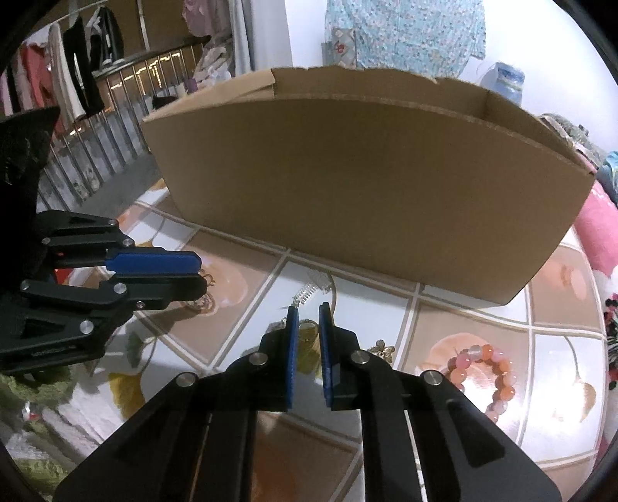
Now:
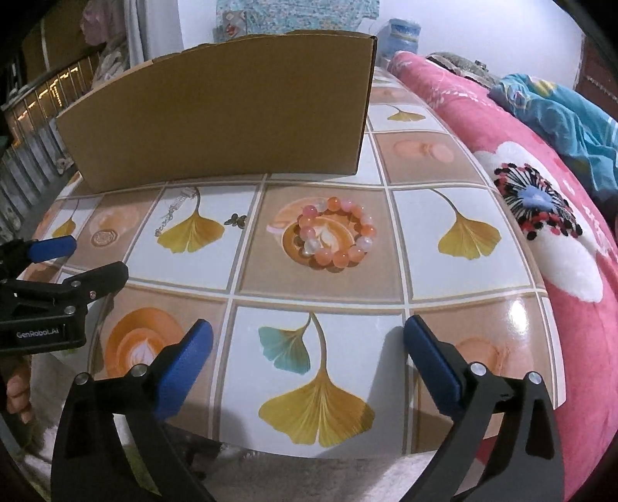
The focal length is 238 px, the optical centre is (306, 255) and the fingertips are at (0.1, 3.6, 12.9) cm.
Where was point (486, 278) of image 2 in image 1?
[572, 444]
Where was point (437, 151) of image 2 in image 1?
[574, 281]
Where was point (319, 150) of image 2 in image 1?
[487, 277]
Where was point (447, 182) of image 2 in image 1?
[577, 329]
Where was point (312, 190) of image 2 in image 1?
[466, 322]
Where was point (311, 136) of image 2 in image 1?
[484, 264]
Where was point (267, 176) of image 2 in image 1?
[420, 288]
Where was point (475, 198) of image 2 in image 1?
[593, 353]
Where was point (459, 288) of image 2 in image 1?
[552, 454]
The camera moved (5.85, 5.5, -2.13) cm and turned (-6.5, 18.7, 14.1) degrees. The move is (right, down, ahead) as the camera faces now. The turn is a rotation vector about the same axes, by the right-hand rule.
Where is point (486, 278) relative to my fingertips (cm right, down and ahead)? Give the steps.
Match in image 1: (572, 444)
Lens distortion: too large to triangulate
Estimated depth ≈ 11.5 cm
Right of the camera ≈ 11.1 cm
Down from the camera ≈ 1.5 cm
From the fingertips = (right, down, depth) - fingertips = (11.1, 1.5, 11.5) - (0.1, 3.6, 12.9) = (11.0, -2.1, -1.4) cm
Would the fingertips close on that exact spot? no
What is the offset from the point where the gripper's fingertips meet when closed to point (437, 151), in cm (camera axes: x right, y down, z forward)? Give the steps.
Match in image 1: (574, 281)
Lens distortion: too large to triangulate
Estimated depth ≈ 19.3 cm
Right of the camera ≈ 12.9 cm
Down from the camera ≈ -10.2 cm
From the fingertips = (right, down, depth) - fingertips = (12.9, -10.2, 19.3) - (0.1, 3.6, 12.9) = (12.8, -13.8, 6.4) cm
Would the fingertips close on that exact spot? no
